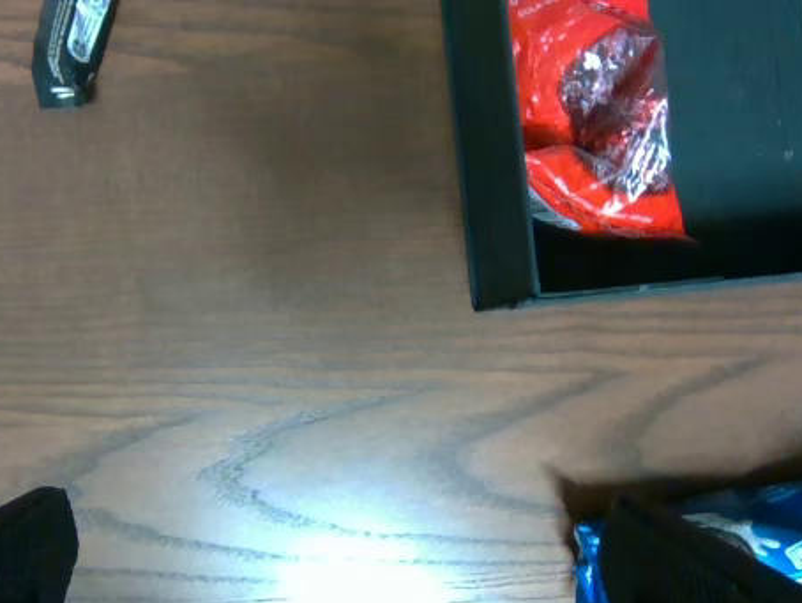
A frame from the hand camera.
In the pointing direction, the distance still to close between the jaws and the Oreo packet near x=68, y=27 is 24.1 cm.
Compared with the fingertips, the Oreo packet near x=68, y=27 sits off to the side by 12.9 cm to the left.
